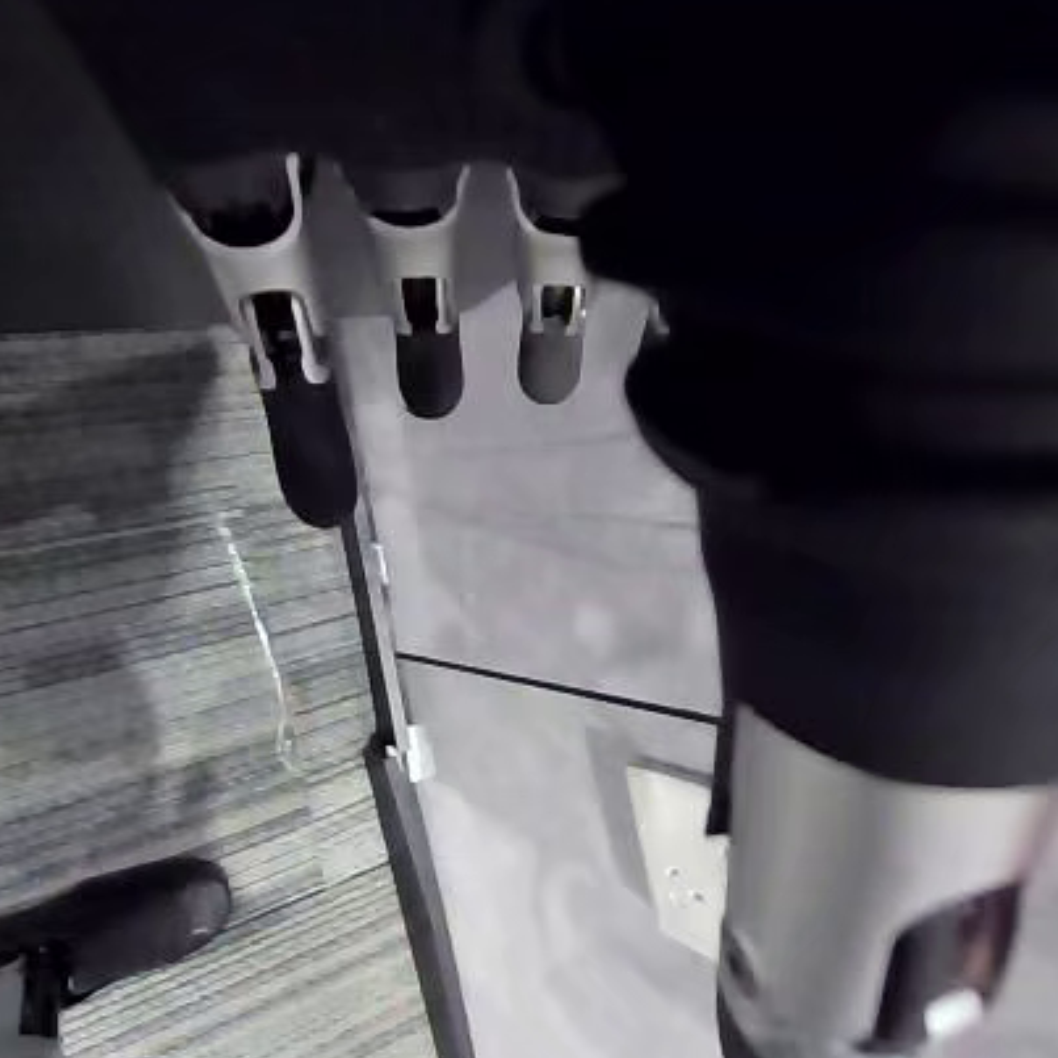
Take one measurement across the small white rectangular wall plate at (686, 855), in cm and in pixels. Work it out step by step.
Real span ~ 9.7 cm
Opposite edges: (669, 774), (707, 956)
Span in the image = sqrt((707 - 669)**2 + (956 - 774)**2) = 186 px
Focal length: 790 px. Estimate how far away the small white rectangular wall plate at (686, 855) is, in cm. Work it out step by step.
Distance = focal length * real span / span in the image = 790 * 9.7 / 186 = 41.2 cm
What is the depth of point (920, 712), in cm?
7.8
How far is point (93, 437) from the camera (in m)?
0.60
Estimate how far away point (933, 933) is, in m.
0.10
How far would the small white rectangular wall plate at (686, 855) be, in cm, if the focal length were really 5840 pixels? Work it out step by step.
Distance = focal length * real span / span in the image = 5840 * 9.7 / 186 = 304.6 cm
